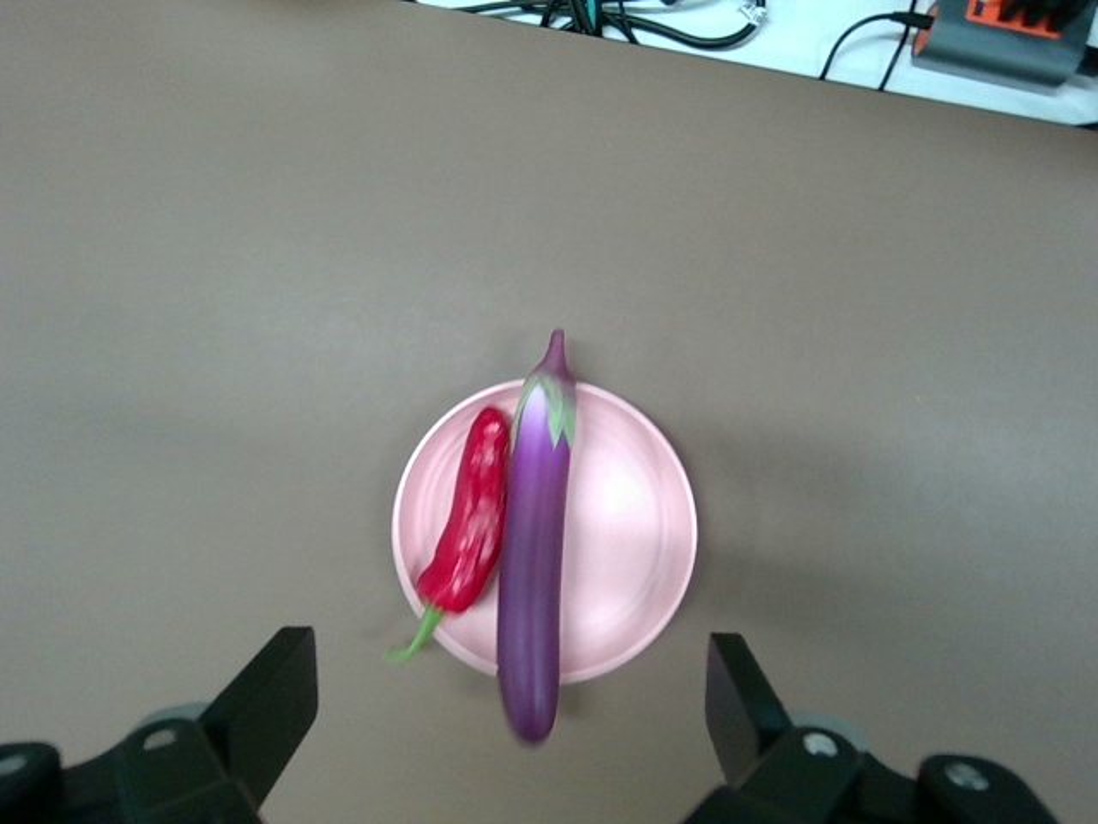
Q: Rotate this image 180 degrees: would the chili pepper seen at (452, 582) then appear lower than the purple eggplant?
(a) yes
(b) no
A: (b)
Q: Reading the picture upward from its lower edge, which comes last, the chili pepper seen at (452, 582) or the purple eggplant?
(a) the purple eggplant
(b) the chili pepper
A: (a)
